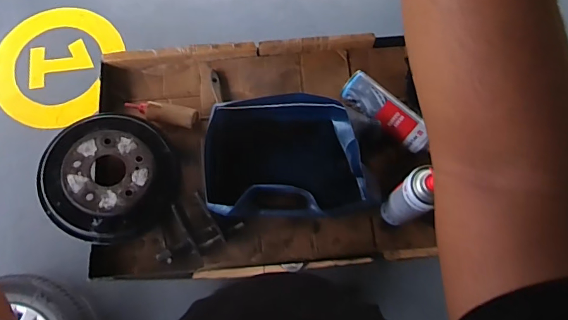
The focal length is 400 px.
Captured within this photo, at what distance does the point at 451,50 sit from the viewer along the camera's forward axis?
0.752 ft

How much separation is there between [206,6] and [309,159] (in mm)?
1409

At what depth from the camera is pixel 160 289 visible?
5.147 feet

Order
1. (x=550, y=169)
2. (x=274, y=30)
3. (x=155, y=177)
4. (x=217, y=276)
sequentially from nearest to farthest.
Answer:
(x=550, y=169) → (x=155, y=177) → (x=217, y=276) → (x=274, y=30)

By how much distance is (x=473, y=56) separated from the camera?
0.224 meters

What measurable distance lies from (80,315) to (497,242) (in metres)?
1.588

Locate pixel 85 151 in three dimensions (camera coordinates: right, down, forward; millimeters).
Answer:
(-375, -16, 756)

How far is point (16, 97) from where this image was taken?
73.81 inches

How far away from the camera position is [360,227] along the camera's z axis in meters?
0.810

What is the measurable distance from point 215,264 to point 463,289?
608mm

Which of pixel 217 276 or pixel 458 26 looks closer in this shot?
pixel 458 26

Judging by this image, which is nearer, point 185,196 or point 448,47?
point 448,47

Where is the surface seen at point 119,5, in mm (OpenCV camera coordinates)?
(-824, -776, 2004)

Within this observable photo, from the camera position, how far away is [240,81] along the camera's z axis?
0.888m

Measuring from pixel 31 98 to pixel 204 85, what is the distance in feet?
4.688

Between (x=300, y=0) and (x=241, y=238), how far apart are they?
1.441 metres

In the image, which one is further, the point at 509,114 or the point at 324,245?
the point at 324,245

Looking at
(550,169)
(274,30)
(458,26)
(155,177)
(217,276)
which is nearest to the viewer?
(458,26)

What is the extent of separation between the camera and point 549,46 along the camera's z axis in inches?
8.96

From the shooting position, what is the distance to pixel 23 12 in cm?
199.8

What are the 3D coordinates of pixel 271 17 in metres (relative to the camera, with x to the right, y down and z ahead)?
(-0.059, -0.678, 1.898)

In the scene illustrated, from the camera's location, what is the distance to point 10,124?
1.836 meters

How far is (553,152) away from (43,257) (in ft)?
6.014
